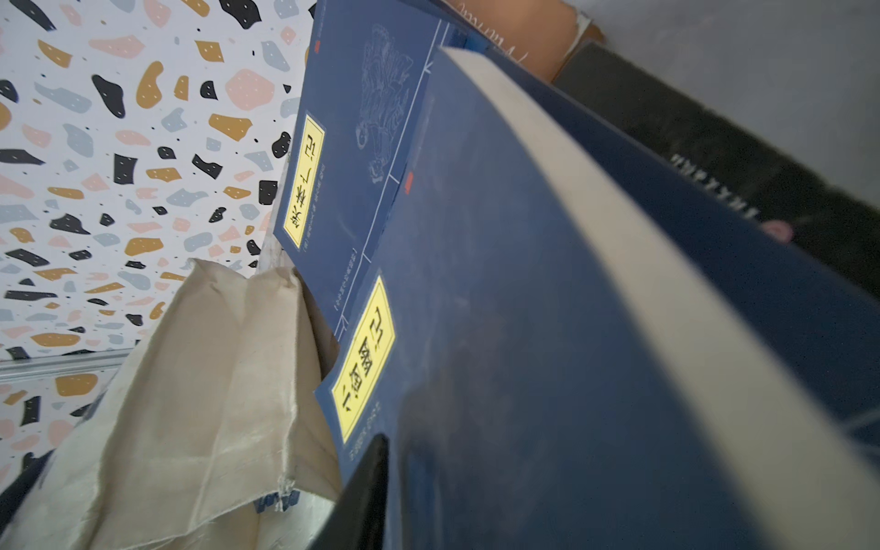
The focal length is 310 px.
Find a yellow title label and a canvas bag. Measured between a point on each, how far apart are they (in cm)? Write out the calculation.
Yellow title label: pixel (313, 132), depth ≈ 22.0 cm
Canvas bag: pixel (206, 432), depth ≈ 25.1 cm
Offset in the image plane ≈ 23.6 cm
Depth offset = 25.1 − 22.0 = 3.1 cm
Distance = √(offset in the image plane² + depth offset²) = √(23.6² + 3.1²) = 23.8 cm
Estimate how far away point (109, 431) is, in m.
0.226
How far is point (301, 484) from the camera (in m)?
0.223
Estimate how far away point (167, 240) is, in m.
0.571
